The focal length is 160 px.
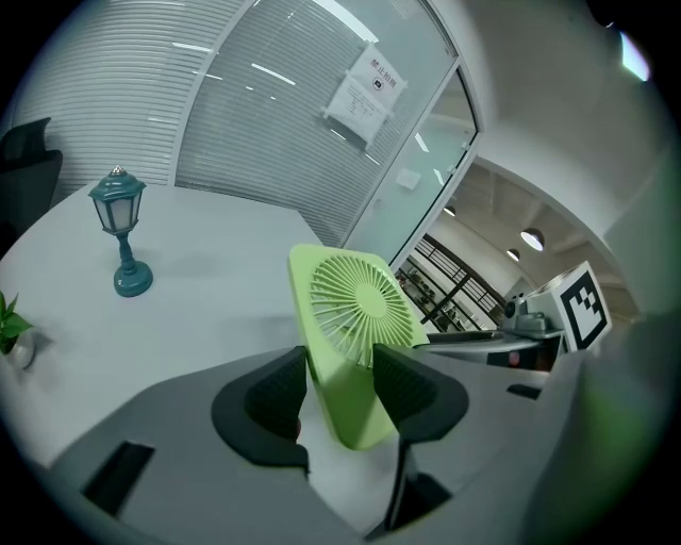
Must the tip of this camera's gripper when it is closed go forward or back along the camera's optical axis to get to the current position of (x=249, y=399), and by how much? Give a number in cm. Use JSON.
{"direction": "back", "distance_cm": 6.7}

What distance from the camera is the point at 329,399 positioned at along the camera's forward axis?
7.8cm

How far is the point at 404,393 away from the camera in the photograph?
0.200ft

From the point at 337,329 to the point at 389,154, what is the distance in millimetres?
1133

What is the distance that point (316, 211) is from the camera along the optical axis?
90.0 centimetres

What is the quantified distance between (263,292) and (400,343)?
0.278 metres

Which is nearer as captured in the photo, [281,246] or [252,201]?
[281,246]

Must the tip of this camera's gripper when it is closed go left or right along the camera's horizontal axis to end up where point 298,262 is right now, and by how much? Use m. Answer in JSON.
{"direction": "left", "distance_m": 0.037}

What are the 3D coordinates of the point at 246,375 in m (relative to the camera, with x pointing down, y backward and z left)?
(0.043, -0.053, 0.037)

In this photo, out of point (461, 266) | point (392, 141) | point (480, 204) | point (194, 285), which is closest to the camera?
point (194, 285)

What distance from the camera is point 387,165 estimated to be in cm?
91.5

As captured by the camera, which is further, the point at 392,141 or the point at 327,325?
the point at 392,141

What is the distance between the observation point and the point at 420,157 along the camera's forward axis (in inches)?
59.21

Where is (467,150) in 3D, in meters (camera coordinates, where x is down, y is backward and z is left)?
(-1.289, -1.213, -1.408)

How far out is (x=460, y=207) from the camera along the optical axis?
4193 millimetres

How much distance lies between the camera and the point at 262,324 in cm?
25.4

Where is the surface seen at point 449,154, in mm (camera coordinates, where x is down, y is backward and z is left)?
(-1259, -1329, -1229)

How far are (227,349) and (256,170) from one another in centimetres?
71.2

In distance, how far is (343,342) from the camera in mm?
100

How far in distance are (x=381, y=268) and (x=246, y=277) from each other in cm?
29.0

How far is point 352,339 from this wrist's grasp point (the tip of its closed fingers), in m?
0.009

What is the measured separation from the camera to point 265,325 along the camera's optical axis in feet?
0.836

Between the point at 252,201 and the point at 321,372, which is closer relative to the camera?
the point at 321,372

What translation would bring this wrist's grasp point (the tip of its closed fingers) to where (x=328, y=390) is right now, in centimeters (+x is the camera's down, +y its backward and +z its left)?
(1.8, 2.9, 1.3)

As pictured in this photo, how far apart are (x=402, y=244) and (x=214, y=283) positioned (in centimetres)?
188.9

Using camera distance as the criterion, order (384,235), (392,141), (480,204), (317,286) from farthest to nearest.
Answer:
1. (480,204)
2. (384,235)
3. (392,141)
4. (317,286)

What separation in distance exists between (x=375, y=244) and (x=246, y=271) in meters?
1.902
